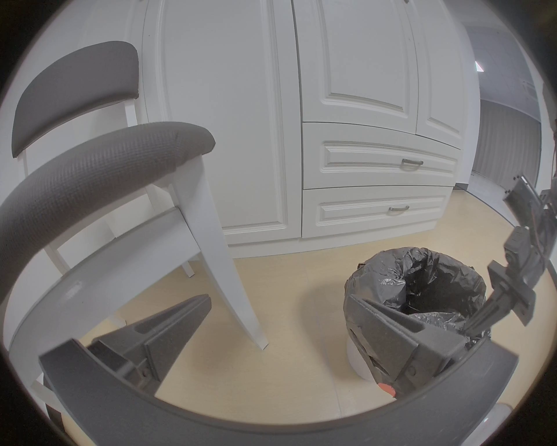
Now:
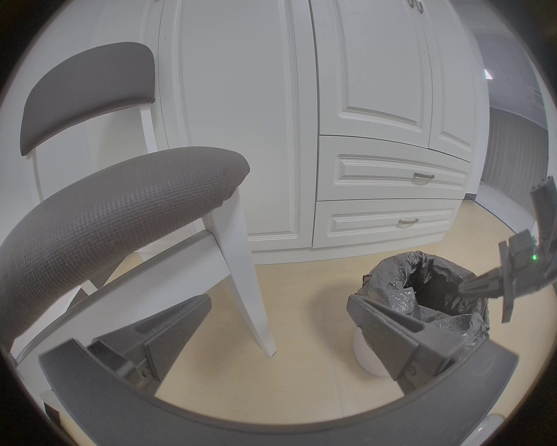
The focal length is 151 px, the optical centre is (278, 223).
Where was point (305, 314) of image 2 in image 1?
[297, 305]
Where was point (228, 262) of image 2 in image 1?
[195, 239]
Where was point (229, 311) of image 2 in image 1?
[220, 306]
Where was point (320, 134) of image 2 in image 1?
[303, 121]
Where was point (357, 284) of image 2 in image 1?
[348, 272]
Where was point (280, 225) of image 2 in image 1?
[267, 216]
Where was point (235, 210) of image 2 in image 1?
[199, 181]
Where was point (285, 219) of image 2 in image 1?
[272, 210]
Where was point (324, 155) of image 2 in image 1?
[308, 142]
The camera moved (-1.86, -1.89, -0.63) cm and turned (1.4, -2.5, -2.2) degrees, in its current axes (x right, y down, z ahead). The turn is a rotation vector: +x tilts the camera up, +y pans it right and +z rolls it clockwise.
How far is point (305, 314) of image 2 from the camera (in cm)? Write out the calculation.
Same point in image 1: (297, 305)
Lens distortion: too large to triangulate
Estimated depth ~ 40.2 cm
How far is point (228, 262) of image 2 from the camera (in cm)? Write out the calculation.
Same point in image 1: (195, 239)
Lens distortion: too large to triangulate
Estimated depth ~ 11.4 cm
